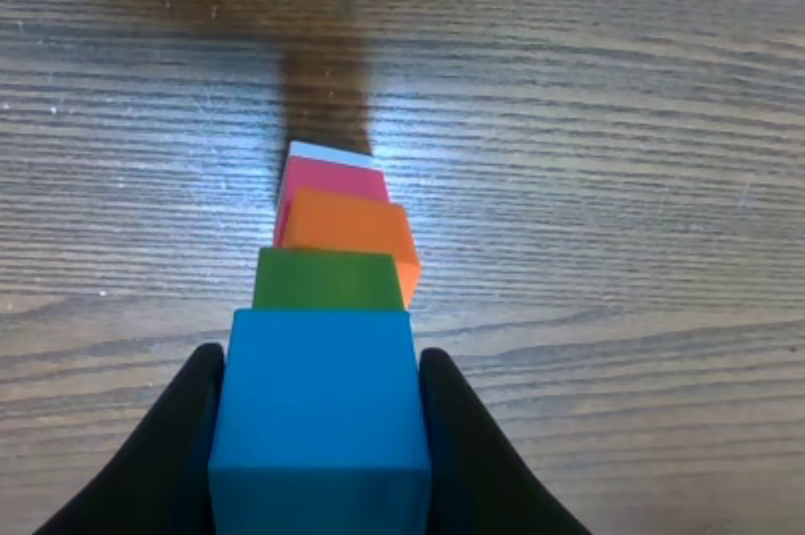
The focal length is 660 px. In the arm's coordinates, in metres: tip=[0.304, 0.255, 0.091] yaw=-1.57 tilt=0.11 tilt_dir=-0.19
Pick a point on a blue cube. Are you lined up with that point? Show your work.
Blue cube: pixel (322, 456)
Spot straight below the gripper: (318, 382)
Gap right in the image ≈ 0.000 m
Gap up in the image ≈ 0.007 m (measured in the arm's xy plane; from this camera angle, the point appears below the landing spot)
Image right, in the arm's axes = (cos(yaw), sin(yaw)) = (cos(-1.57), sin(-1.57)) = (0.001, -1.000)
Image up, in the arm's axes = (-sin(yaw), cos(yaw)) = (1.000, 0.001)
Move = gap right × image right + gap up × image up = 0.000 × (0.001, -1.000) + 0.007 × (1.000, 0.001) = (0.007, 0.000) m
Goal = tip + move = (0.304, 0.255) + (0.007, 0.000) = (0.311, 0.255) m
Length of the move = √(0.007² + 0.000²) = 0.007 m
Lined up (within 0.02 m)? 0.007 < 0.02, so yes
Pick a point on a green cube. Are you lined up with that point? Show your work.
Green cube: pixel (308, 278)
Spot straight below the gripper: (318, 382)
Gap right in the image ≈ -0.002 m
Gap up in the image ≈ 0.009 m
Image right, in the arm's axes = (cos(yaw), sin(yaw)) = (cos(-1.57), sin(-1.57)) = (0.001, -1.000)
Image up, in the arm's axes = (-sin(yaw), cos(yaw)) = (1.000, 0.001)
Move = gap right × image right + gap up × image up = -0.002 × (0.001, -1.000) + 0.009 × (1.000, 0.001) = (0.009, 0.002) m
Goal = tip + move = (0.304, 0.255) + (0.009, 0.002) = (0.313, 0.257) m
Length of the move = √(0.009² + 0.002²) = 0.009 m
Lined up (within 0.02 m)? 0.009 < 0.02, so yes
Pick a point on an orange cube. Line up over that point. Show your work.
Orange cube: pixel (340, 222)
Spot straight below the gripper: (318, 382)
Gap right in the image ≈ 0.005 m
Gap up in the image ≈ 0.006 m
Image right, in the arm's axes = (cos(yaw), sin(yaw)) = (cos(-1.57), sin(-1.57)) = (0.001, -1.000)
Image up, in the arm's axes = (-sin(yaw), cos(yaw)) = (1.000, 0.001)
Move = gap right × image right + gap up × image up = 0.005 × (0.001, -1.000) + 0.006 × (1.000, 0.001) = (0.006, -0.005) m
Goal = tip + move = (0.304, 0.255) + (0.006, -0.005) = (0.310, 0.250) m
Length of the move = √(0.006² + (-0.005)²) = 0.008 m
Already lined up (within 0.02 m)? 0.008 < 0.02, so yes
